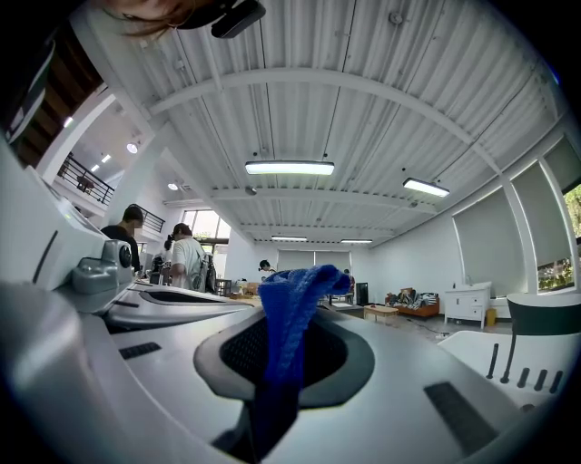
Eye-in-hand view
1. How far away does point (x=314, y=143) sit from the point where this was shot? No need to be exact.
5 ft
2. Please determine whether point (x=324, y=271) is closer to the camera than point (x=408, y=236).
yes
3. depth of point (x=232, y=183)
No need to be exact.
8 ft
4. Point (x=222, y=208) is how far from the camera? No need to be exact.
10 ft
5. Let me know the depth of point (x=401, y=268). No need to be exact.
12 ft
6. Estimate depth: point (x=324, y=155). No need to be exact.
6 ft
